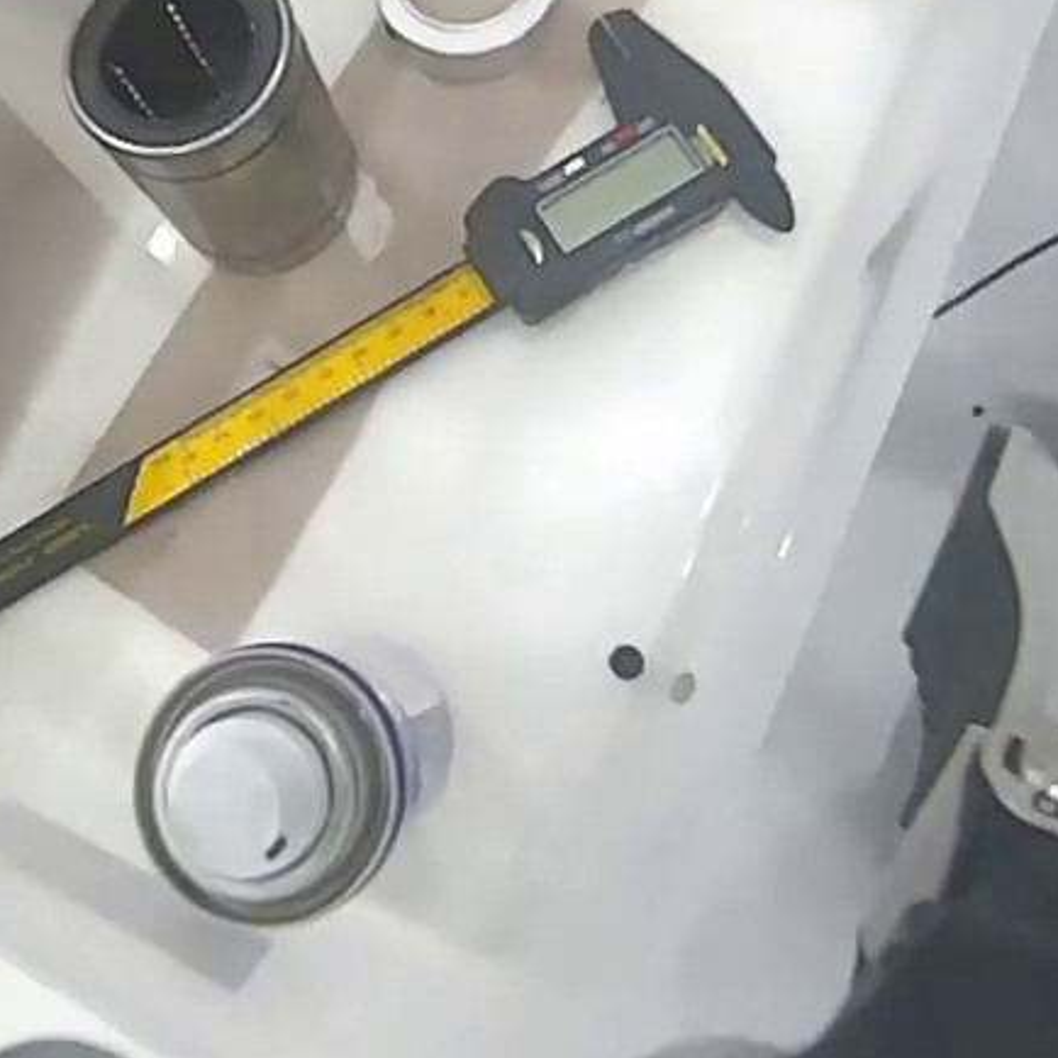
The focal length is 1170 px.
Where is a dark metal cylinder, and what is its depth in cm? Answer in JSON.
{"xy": [196, 81], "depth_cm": 25.7}
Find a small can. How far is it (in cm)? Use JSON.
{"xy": [281, 771], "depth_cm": 19.0}
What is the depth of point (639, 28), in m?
0.300
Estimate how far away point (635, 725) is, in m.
0.266
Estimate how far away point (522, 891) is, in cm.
26.0
